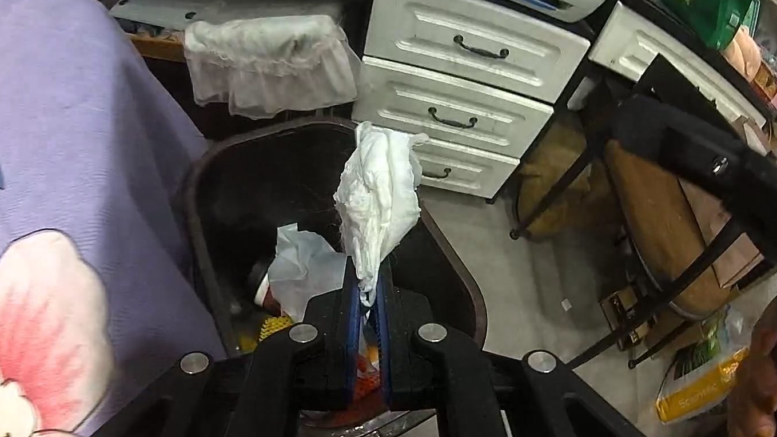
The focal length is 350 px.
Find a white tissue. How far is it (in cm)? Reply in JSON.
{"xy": [378, 206], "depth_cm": 10.9}
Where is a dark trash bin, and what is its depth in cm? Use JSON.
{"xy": [257, 182], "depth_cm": 39.6}
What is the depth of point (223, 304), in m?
0.24
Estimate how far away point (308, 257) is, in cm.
47.8
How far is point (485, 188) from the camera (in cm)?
91.9
